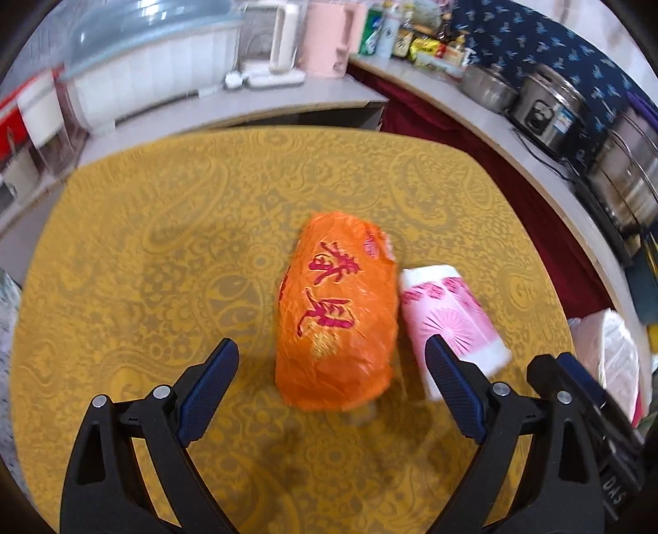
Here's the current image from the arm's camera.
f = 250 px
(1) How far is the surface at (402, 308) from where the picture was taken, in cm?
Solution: The camera is 16.1 cm from the surface at (402, 308).
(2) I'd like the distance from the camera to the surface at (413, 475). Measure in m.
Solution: 0.124 m.
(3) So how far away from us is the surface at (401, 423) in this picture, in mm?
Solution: Close to 144 mm.
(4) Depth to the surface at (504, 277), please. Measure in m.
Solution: The camera is 0.230 m from the surface at (504, 277).
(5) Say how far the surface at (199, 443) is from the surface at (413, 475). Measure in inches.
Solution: Close to 5.7 in.
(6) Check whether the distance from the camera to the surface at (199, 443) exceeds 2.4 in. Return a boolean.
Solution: true
